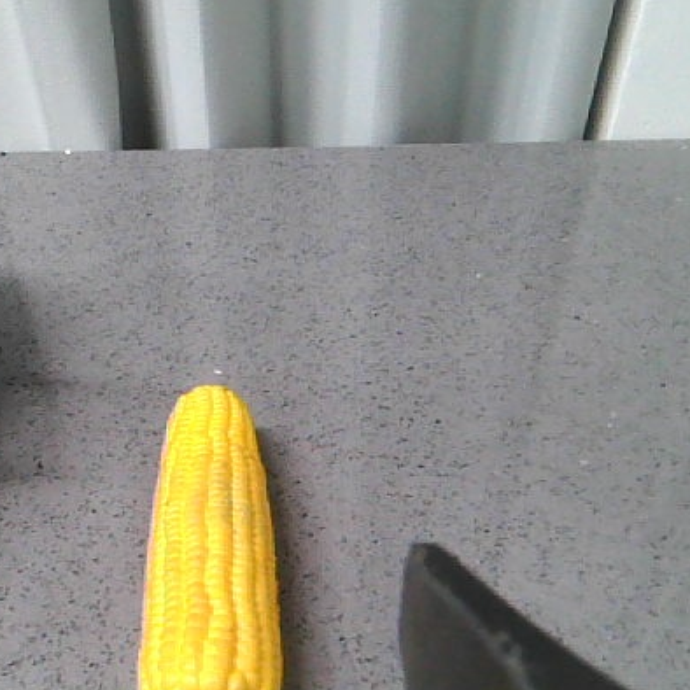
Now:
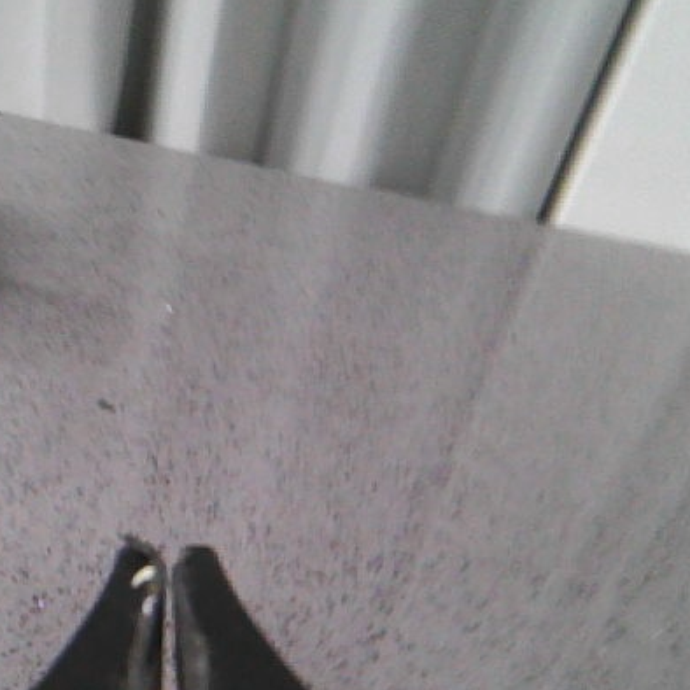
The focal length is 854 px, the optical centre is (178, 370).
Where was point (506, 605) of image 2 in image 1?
hidden
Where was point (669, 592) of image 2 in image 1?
out of view
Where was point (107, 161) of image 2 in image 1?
[124, 188]
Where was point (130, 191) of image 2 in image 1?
[154, 223]
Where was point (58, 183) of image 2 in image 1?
[82, 233]
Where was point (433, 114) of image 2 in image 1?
[450, 48]
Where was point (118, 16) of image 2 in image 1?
[99, 30]
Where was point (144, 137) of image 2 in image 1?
[155, 144]
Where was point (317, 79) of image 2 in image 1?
[319, 43]
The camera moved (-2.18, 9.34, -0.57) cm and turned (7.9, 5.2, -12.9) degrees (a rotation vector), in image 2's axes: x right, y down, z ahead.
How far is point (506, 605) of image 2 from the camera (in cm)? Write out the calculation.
Match in image 1: hidden, so can't triangulate
Depth by eye ≈ 29.9 cm
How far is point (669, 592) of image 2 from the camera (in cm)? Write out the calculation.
Match in image 1: out of view, so can't triangulate
Depth by eye ≈ 31.6 cm
